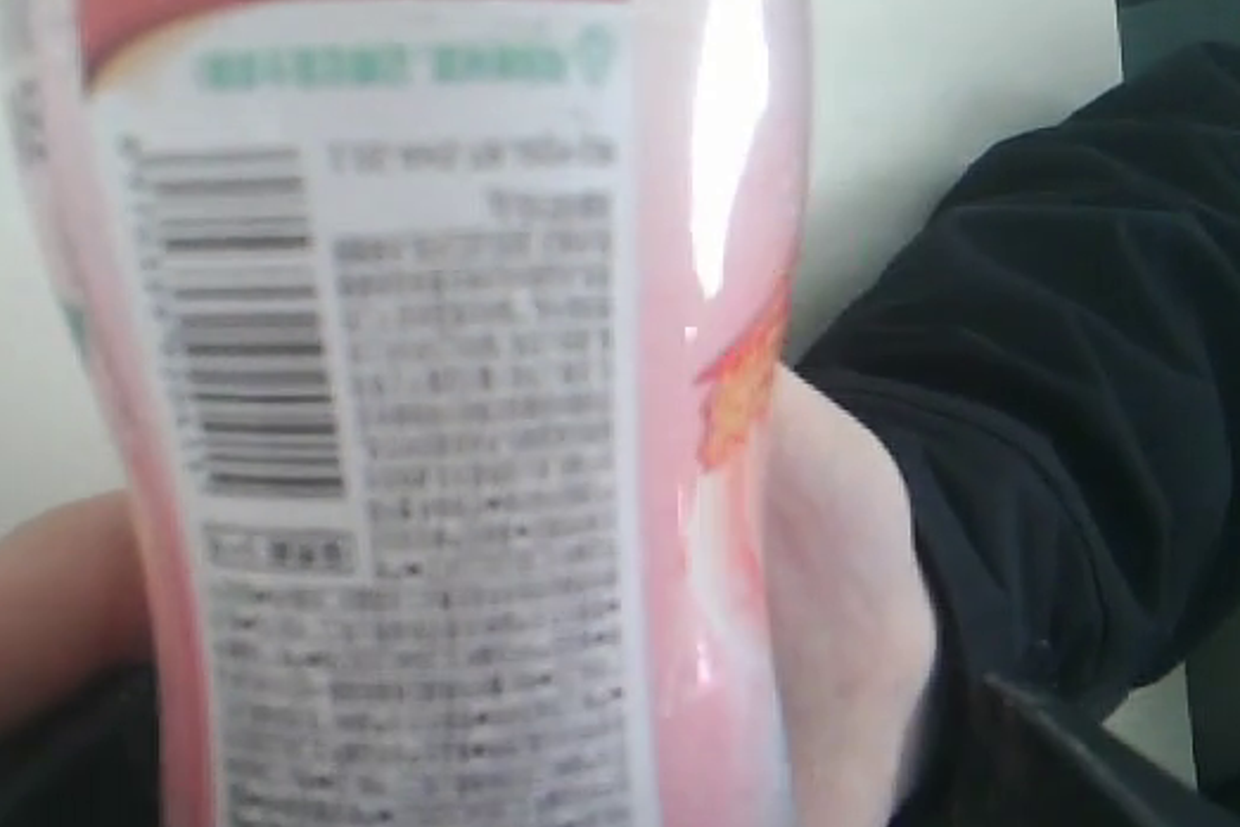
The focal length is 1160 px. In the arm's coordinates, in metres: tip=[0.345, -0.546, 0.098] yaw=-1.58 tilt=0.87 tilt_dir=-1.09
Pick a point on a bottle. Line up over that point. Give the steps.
Bottle: pixel (444, 152)
Spot straight below the gripper: (109, 635)
Offset right in the picture ≈ -0.041 m (measured parallel to the ground, though from here the point appears right of the landing spot)
Offset up in the picture ≈ 0.050 m
Picture right, in the arm's axes = (cos(yaw), sin(yaw)) = (cos(-1.58), sin(-1.58)) = (-0.009, -1.000)
Picture up, in the arm's axes = (-sin(yaw), cos(yaw)) = (1.000, -0.009)
Move = offset right × picture right + offset up × picture up = -0.041 × (-0.009, -1.000) + 0.050 × (1.000, -0.009) = (0.050, 0.041) m
Target = tip + move = (0.345, -0.546) + (0.050, 0.041) = (0.395, -0.505) m
Length of the move = √(0.050² + 0.041²) = 0.065 m
Already lined up (within 0.02 m)? 0.065 ≥ 0.02, so no
